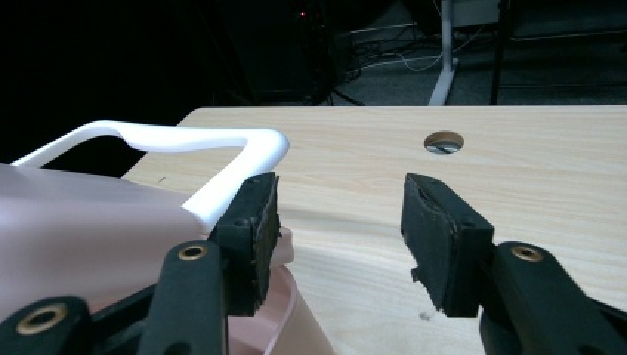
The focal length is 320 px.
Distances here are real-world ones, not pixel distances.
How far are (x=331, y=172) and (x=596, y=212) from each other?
11.14 inches

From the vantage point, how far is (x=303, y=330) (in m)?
0.199

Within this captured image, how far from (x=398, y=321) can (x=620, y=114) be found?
1.167ft

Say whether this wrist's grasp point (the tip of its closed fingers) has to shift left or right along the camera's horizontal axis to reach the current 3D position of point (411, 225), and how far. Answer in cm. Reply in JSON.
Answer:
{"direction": "right", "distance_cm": 2.1}

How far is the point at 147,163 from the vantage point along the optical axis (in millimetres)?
609

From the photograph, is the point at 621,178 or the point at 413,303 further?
the point at 621,178

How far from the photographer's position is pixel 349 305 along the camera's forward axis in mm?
303

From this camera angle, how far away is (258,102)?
179.8 cm

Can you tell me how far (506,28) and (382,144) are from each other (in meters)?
0.878

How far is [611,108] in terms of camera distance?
38.0 cm

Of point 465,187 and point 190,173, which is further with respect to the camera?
point 190,173

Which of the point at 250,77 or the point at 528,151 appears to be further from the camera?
the point at 250,77

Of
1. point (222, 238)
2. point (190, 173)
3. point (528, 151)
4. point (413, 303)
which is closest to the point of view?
point (222, 238)

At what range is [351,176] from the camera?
42.7cm

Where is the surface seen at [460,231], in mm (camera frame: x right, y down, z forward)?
(32, 12, 70)

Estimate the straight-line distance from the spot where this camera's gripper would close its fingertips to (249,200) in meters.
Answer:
0.037

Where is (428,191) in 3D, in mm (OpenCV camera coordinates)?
(32, 4, 89)

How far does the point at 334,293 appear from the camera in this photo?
12.44 inches

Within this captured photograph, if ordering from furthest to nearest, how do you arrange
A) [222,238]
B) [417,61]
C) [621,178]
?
[417,61], [621,178], [222,238]

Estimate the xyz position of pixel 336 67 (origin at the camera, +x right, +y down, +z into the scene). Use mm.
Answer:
(134, -614, 1776)

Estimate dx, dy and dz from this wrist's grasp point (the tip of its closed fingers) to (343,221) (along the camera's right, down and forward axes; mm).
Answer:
(28, 42, 266)

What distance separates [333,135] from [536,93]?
1278mm

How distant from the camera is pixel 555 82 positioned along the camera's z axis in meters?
1.364

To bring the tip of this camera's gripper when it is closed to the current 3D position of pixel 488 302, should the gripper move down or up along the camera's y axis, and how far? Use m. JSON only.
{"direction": "down", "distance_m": 0.019}

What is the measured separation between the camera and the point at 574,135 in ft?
1.206

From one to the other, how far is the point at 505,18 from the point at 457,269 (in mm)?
1229
